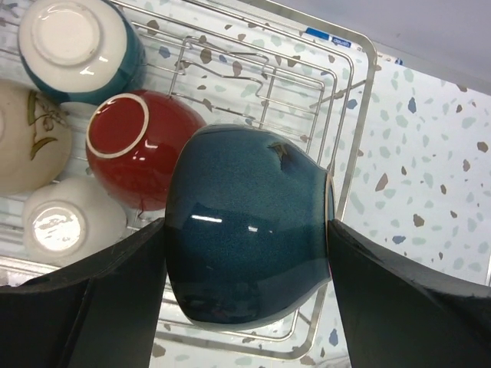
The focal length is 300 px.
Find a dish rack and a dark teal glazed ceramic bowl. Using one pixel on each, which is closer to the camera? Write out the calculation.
Dish rack: pixel (249, 68), depth ≈ 37.8 cm
Dark teal glazed ceramic bowl: pixel (251, 205), depth ≈ 12.4 cm
Compare the depths: 12.4 < 37.8
Answer: dark teal glazed ceramic bowl
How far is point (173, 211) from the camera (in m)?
0.13
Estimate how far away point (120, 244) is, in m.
0.11
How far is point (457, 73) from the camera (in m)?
0.43
